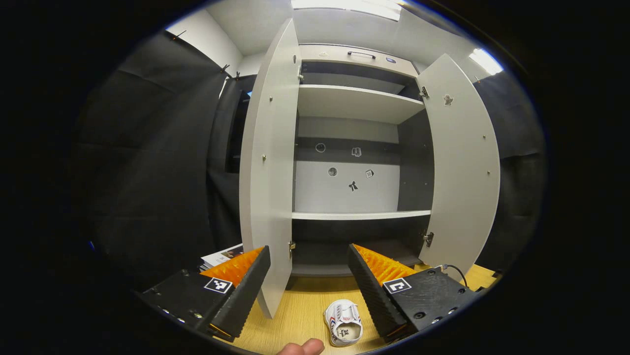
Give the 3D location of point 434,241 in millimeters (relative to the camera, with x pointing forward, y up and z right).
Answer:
(352, -225, 384)

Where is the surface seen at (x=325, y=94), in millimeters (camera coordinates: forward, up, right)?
(484, 342, 43)

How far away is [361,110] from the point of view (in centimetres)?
58.6

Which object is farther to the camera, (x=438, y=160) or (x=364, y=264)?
(x=438, y=160)

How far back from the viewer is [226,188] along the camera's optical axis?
822mm

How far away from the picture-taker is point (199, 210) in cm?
70.8

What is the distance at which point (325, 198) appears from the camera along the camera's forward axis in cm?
69.2

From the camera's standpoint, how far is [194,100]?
59.3 centimetres

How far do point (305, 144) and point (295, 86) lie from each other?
32.9 cm

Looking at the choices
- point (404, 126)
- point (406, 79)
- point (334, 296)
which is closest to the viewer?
point (334, 296)

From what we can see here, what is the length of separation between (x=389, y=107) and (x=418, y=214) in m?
0.465

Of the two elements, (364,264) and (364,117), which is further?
(364,117)

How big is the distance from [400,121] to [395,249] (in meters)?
0.646

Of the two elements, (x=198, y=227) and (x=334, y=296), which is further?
(x=198, y=227)

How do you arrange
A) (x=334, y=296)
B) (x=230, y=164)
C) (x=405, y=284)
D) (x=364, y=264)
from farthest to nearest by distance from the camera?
(x=334, y=296) → (x=230, y=164) → (x=364, y=264) → (x=405, y=284)

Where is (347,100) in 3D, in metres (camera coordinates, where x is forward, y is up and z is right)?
(0.515, 0.337, 0.127)

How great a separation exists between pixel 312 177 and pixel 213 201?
2.123 feet

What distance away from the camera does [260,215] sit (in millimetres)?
189

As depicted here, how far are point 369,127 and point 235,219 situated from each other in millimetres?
934

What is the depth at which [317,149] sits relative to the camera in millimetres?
679

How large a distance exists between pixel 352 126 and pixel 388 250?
0.621 metres

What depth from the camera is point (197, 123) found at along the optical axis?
664mm

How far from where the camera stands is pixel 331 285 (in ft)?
1.490
